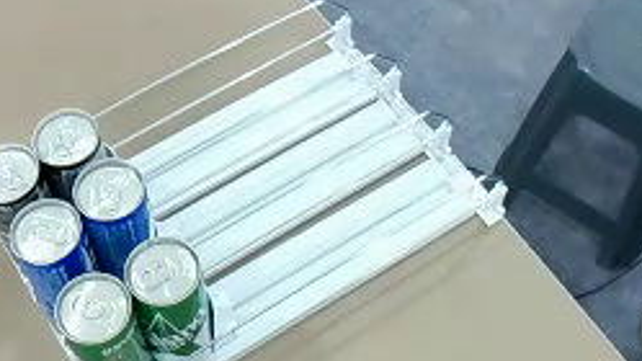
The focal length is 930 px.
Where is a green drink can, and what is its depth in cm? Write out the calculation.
Location: (163, 272)
Edges: (138, 311), (204, 289)
Size in the image = √((204 - 138)² + (311 - 289)²) = 70 px
Real size ≈ 4.7 cm
Distance = focal length · real size / size in the image = 930 · 4.7 / 70 = 62.4 cm
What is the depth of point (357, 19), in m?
2.017
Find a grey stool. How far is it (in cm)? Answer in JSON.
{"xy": [640, 73], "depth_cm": 146.4}
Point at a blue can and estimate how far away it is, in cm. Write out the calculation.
Location: (112, 202)
Edges: (85, 227), (149, 205)
Size in the image = √((149 - 85)² + (227 - 205)²) = 68 px
Real size ≈ 4.7 cm
Distance = focal length · real size / size in the image = 930 · 4.7 / 68 = 64.3 cm
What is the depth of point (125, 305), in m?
0.602
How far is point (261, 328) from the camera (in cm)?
74.4
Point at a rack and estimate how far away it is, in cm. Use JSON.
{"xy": [313, 181], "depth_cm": 80.4}
